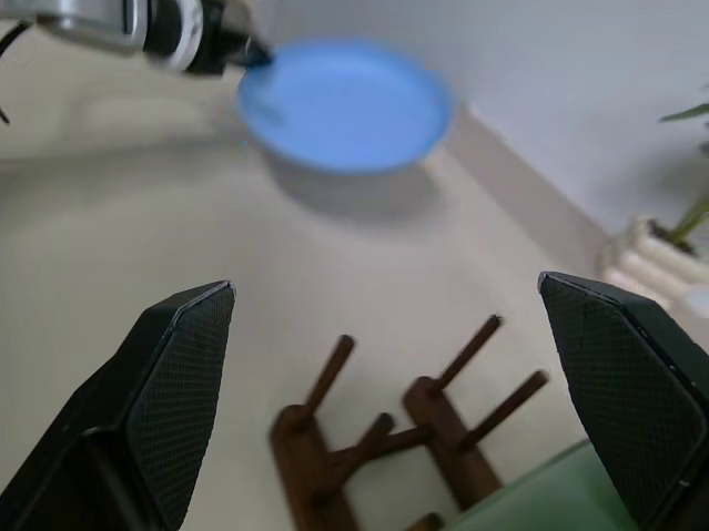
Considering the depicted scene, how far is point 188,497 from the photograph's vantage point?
0.237 ft

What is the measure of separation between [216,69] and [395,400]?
0.299 m

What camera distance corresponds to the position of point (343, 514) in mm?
206

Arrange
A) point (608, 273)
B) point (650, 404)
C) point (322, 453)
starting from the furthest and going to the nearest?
point (608, 273) > point (322, 453) > point (650, 404)

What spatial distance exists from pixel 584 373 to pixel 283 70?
40.9 cm

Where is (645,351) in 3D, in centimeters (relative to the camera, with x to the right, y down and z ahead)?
(4.4, 1.3, 6.7)

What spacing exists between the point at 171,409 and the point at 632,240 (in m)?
0.577

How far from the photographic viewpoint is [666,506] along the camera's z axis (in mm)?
63

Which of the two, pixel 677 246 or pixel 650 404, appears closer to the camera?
pixel 650 404

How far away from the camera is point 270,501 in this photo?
0.223 m

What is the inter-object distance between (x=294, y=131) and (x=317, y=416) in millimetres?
241

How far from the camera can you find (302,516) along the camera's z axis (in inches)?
7.89

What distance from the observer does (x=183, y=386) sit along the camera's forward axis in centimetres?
7.2

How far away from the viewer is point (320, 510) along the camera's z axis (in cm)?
20.4

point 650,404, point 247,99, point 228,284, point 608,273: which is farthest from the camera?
point 608,273

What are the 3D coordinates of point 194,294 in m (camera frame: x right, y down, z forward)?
(-0.031, 0.006, 0.084)

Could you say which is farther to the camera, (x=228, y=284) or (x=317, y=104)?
(x=317, y=104)

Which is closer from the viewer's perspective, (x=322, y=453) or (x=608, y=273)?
(x=322, y=453)

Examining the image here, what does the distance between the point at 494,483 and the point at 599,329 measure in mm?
204

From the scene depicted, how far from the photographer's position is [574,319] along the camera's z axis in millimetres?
90

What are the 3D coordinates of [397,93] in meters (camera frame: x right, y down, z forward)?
(0.044, -0.174, 0.441)

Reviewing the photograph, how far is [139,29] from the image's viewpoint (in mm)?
295

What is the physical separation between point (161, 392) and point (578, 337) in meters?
0.077
